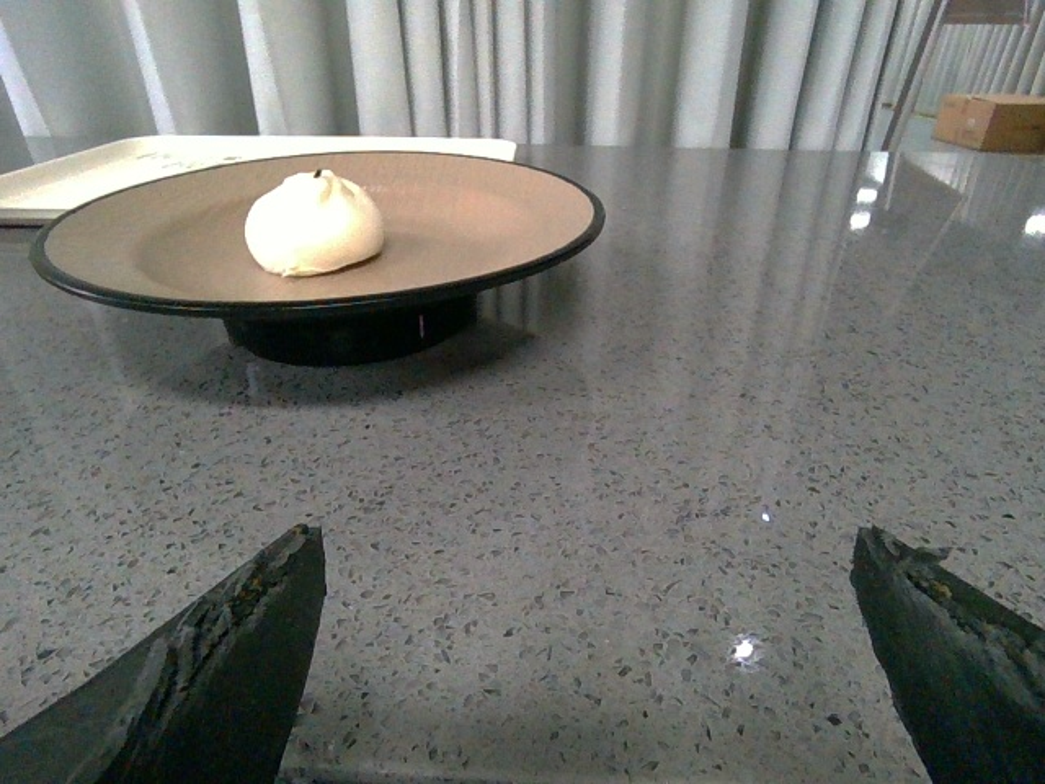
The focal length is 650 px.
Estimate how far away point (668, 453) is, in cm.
20.9
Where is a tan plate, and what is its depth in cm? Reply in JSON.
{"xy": [490, 206], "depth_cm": 33.2}
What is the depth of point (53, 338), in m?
0.28
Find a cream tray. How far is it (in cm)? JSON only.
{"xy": [67, 172], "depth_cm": 52.5}
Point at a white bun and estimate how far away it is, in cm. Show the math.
Position in the image: (314, 222)
Opposite edges: (246, 236), (379, 210)
Size in pixels = √((379 − 246)² + (236 − 210)²) = 136 px
Real size ≈ 5.7 cm
Distance from the camera = focal length × real size / size in pixels = 650 × 5.7 / 136 = 27.2 cm
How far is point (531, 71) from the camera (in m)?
0.66
